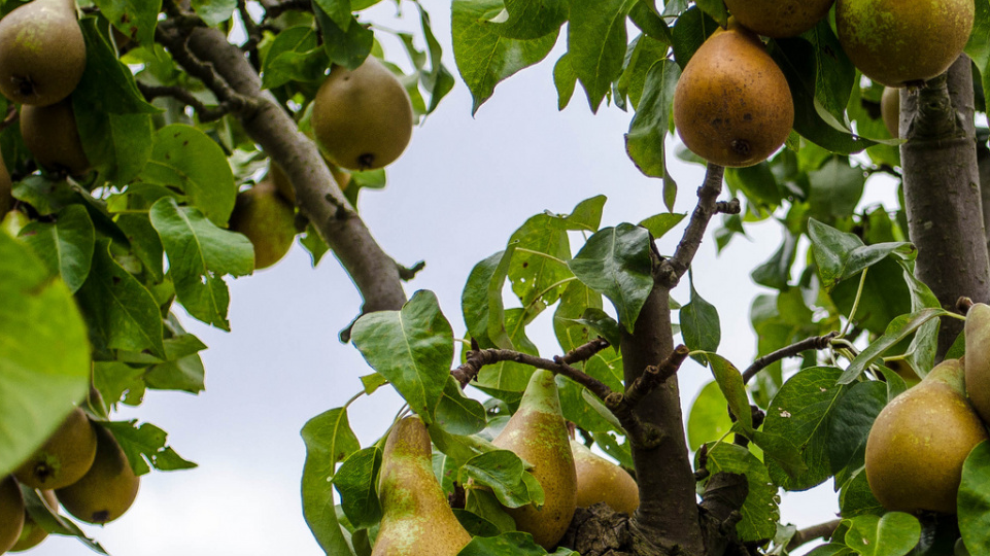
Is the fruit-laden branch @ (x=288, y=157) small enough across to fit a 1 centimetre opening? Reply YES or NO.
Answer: NO
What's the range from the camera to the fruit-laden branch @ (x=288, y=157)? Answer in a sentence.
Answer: From the lens, the fruit-laden branch @ (x=288, y=157) is about 103 centimetres away.
